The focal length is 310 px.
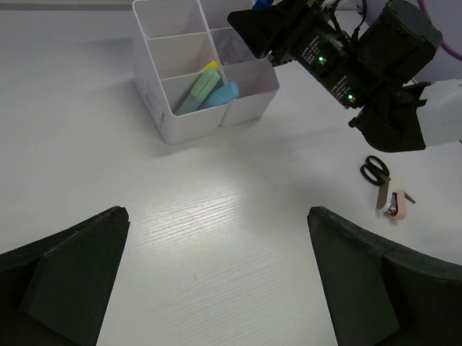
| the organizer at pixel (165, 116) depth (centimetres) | 41.9 |
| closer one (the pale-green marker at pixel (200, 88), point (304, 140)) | pale-green marker at pixel (200, 88) |
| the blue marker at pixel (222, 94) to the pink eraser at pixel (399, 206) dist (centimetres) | 34.4 |
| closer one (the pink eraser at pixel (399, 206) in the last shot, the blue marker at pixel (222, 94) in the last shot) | blue marker |
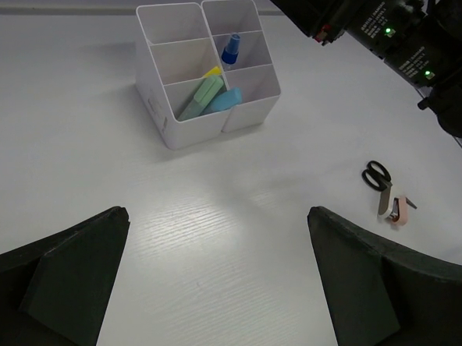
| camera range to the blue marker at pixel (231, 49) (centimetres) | 43.5 |
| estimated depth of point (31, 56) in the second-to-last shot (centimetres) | 46.4 |
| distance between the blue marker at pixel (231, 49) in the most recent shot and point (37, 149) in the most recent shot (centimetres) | 29.7 |
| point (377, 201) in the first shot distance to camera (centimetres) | 52.5 |
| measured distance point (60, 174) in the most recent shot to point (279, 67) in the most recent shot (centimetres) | 45.8 |
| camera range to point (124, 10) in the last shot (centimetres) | 59.3 |
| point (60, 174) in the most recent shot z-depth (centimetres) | 39.3 |
